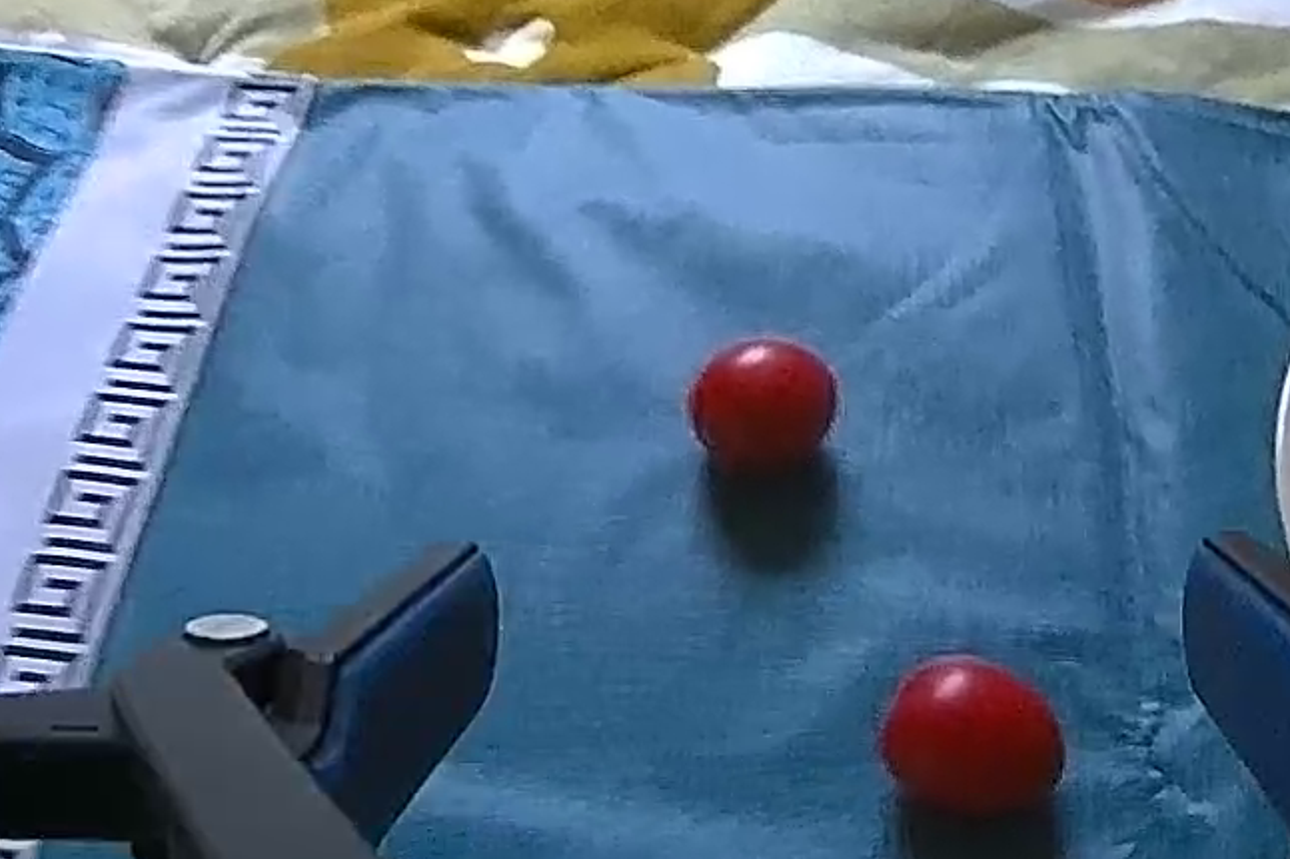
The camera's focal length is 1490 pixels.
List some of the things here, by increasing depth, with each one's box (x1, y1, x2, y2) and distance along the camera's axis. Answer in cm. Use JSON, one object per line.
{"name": "red cherry tomato", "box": [879, 655, 1064, 815], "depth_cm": 27.1}
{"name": "red cherry tomato", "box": [687, 338, 837, 471], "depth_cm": 32.9}

